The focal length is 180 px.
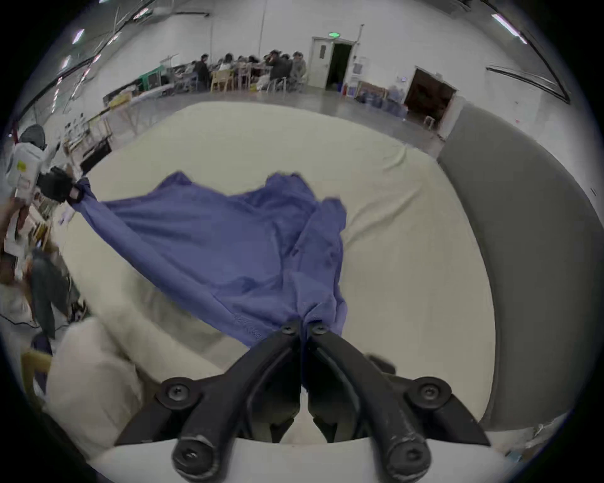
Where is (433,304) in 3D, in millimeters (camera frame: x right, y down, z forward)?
(305, 146, 327)

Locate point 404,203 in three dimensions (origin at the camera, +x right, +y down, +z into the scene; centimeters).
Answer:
(33.9, -12.7, 52.3)

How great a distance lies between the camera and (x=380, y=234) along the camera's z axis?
0.42 m

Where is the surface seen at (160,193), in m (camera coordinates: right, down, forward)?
(-0.387, -0.132, 0.378)

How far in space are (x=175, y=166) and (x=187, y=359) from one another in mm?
596

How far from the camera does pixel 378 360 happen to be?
0.818 ft

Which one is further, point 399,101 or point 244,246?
point 399,101

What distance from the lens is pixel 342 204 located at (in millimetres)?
456

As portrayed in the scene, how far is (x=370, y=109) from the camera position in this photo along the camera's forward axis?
401.2 centimetres

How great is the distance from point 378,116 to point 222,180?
5.03 meters

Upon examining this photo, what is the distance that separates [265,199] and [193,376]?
387 millimetres

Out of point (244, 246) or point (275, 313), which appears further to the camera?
point (244, 246)

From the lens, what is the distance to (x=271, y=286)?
8.34 inches

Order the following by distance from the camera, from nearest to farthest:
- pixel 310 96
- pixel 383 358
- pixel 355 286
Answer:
pixel 383 358 → pixel 355 286 → pixel 310 96

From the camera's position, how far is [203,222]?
1.124 ft

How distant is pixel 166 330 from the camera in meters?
0.23

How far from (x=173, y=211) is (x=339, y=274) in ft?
1.27

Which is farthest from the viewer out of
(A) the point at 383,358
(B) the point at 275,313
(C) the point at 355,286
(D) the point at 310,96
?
(D) the point at 310,96

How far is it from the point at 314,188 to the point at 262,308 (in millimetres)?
386

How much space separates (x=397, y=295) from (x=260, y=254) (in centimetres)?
28.9

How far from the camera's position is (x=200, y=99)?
118.79 inches

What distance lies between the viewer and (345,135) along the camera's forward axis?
31.44 inches
